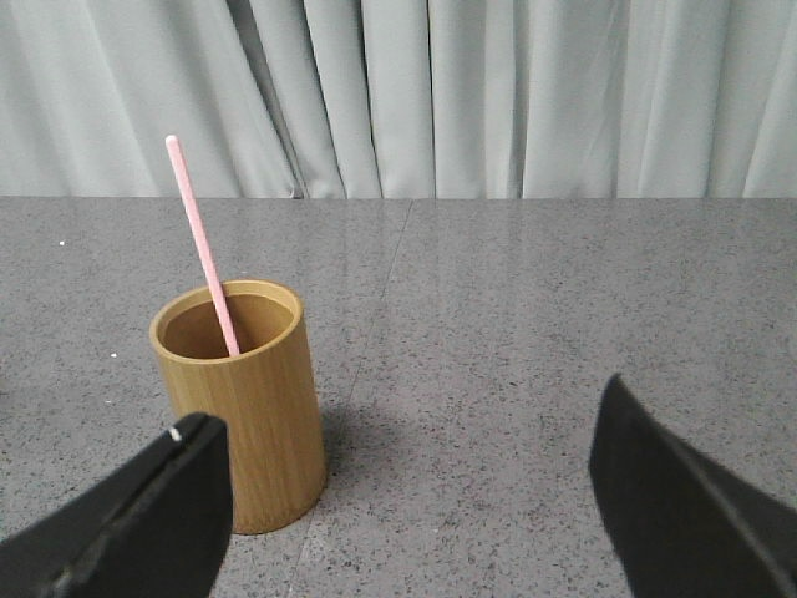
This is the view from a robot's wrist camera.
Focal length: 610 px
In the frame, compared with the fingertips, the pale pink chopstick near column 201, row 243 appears higher.
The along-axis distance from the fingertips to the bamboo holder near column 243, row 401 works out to 18 cm.
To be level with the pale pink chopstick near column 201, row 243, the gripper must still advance 24 cm.
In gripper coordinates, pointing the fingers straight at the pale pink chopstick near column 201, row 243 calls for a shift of 12 cm left and 3 cm down.
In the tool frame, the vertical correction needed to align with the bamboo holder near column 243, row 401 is 10 cm down.
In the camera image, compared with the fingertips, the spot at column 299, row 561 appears lower.
